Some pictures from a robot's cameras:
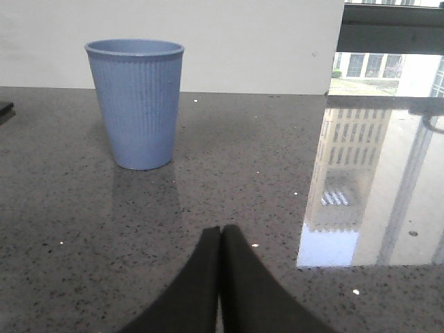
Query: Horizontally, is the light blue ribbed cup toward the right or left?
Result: left
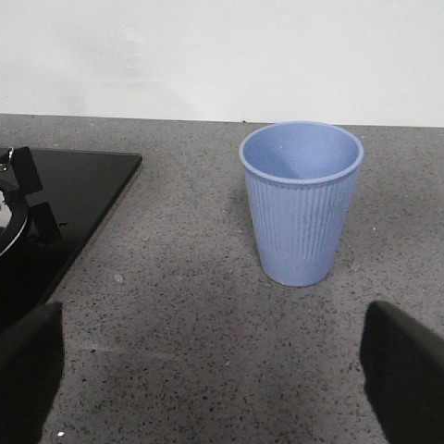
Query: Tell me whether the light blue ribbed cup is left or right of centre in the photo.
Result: right
